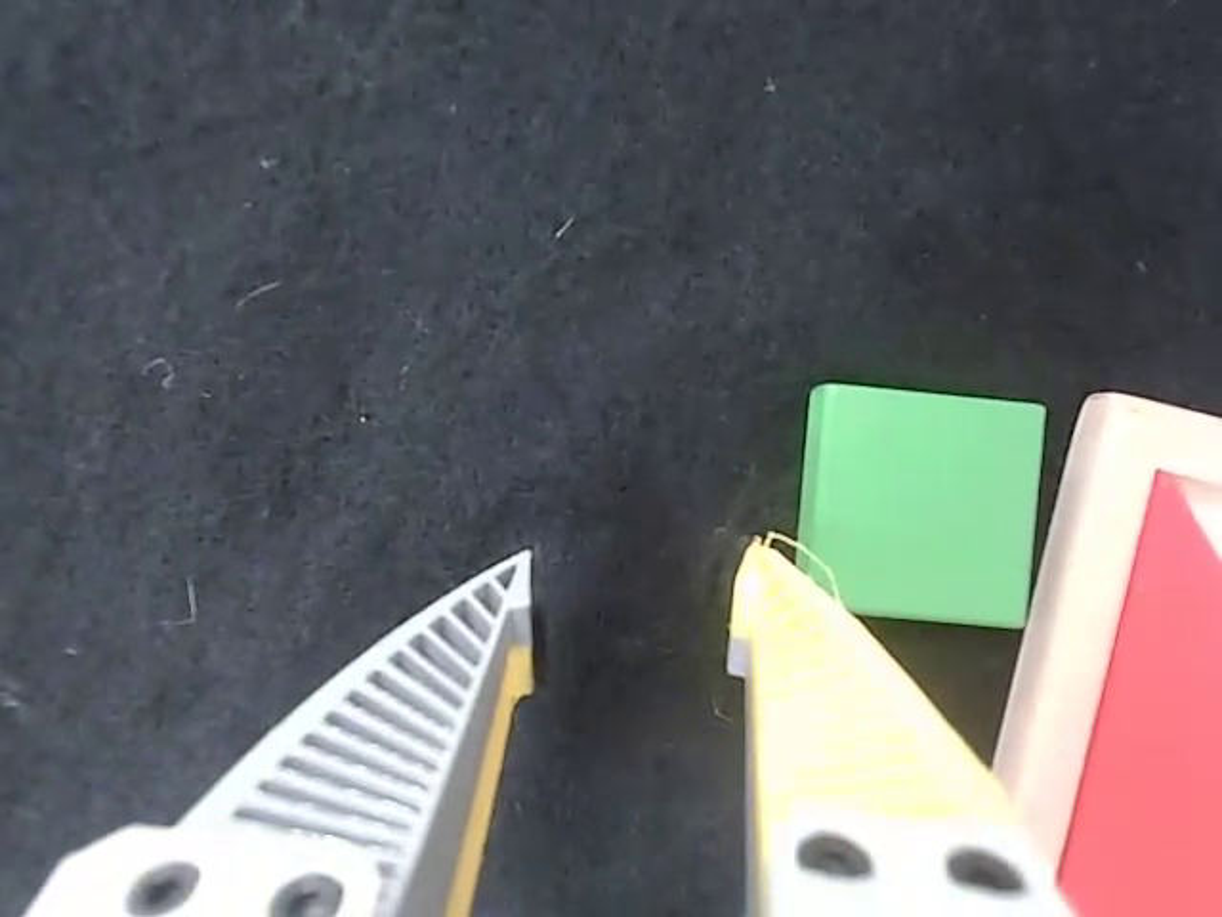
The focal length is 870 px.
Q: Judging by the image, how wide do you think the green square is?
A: 3.5 cm.
